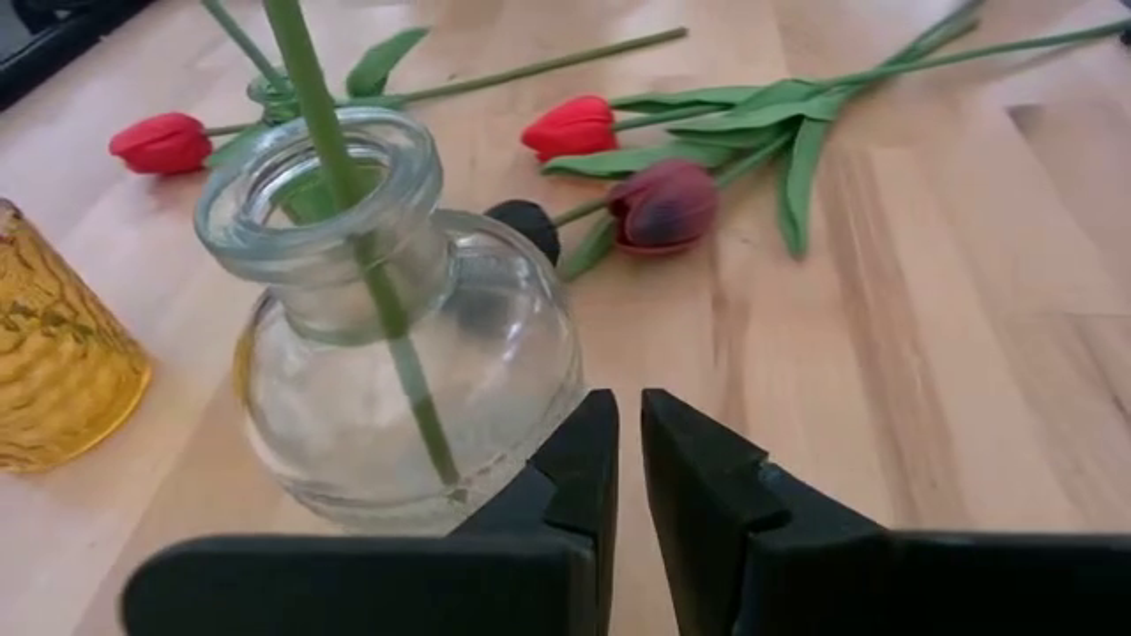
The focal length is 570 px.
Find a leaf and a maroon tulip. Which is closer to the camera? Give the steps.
Leaf: pixel (614, 165), depth: about 24.5 cm
Maroon tulip: pixel (665, 202), depth: about 21.3 cm
Compare the depths: 21.3 < 24.5
Answer: maroon tulip
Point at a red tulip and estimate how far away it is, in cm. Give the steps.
Position in the image: (163, 147)
Endpoints: (160, 115), (160, 174)
Apparent size = 174 - 115 = 59 px
Actual size: about 3.1 cm
Depth = focal length * actual size / apparent size = 570 * 3.1 / 59 = 29.9 cm
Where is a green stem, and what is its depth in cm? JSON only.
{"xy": [386, 297], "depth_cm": 8.2}
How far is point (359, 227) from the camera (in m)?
0.074
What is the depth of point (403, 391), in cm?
9.0
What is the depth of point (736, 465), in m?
0.073
